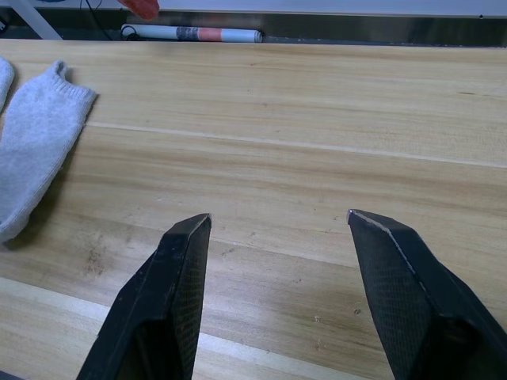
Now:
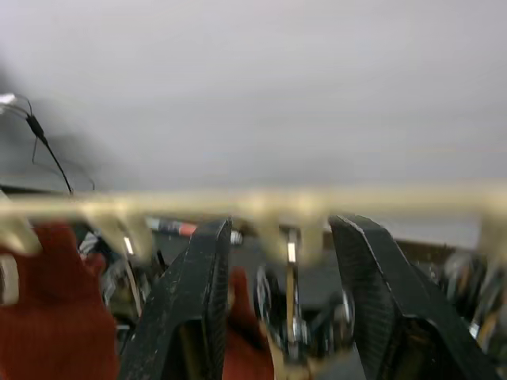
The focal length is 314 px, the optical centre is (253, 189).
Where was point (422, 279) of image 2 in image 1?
on the gripper
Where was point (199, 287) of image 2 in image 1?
on the gripper
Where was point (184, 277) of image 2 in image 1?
on the gripper
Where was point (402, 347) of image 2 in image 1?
on the gripper
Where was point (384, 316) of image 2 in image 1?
on the gripper
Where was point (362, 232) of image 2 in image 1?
on the gripper
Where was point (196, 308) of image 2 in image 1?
on the gripper
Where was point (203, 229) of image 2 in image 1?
on the gripper
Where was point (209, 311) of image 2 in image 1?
on the gripper
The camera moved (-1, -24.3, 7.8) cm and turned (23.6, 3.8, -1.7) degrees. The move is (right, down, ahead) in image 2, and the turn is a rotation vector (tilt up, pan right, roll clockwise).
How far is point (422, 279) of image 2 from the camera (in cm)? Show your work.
In image 1: it moves with the camera, so can't triangulate
Depth by eye ≈ 6.4 cm
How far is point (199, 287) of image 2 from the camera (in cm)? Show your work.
In image 1: it moves with the camera, so can't triangulate
Depth by eye ≈ 6.5 cm
